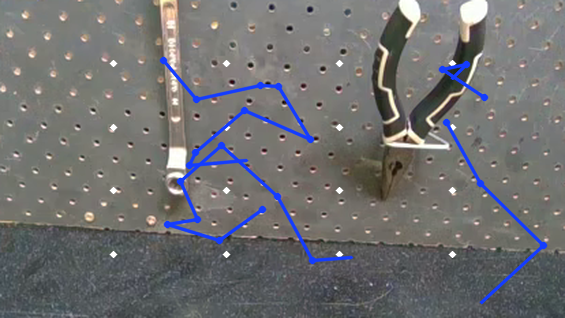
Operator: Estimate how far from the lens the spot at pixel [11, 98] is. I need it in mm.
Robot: approx. 329 millimetres
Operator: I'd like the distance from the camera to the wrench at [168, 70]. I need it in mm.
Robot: approx. 319 millimetres
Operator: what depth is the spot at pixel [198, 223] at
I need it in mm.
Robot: approx. 373 millimetres
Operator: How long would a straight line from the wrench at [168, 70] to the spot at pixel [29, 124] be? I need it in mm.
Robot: approx. 121 millimetres
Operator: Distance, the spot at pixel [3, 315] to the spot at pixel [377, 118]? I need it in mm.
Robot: approx. 298 millimetres
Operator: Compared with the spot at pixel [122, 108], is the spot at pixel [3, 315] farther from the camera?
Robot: no
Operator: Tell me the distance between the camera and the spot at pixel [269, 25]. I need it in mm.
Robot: approx. 314 millimetres
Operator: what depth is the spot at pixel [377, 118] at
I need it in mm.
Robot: approx. 342 millimetres
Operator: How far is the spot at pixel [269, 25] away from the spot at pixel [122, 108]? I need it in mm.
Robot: approx. 126 millimetres
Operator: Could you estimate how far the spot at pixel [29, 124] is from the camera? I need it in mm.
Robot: approx. 336 millimetres
